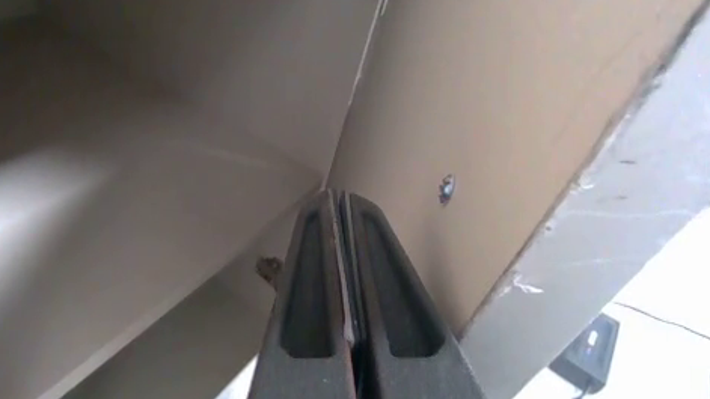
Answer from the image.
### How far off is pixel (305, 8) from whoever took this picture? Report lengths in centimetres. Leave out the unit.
44.2

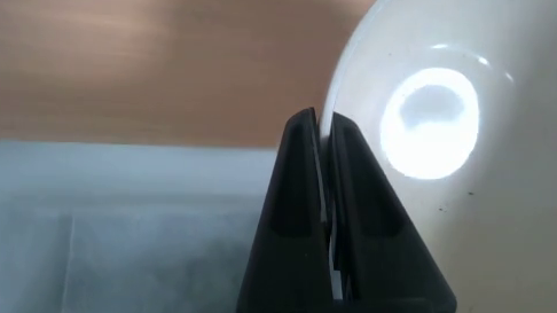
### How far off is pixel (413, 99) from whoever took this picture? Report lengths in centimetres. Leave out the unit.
17.2

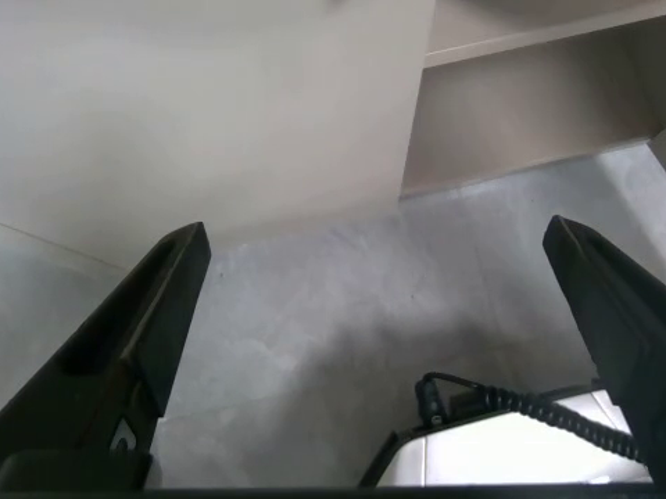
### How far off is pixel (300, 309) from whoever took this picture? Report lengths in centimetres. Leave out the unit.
70.9

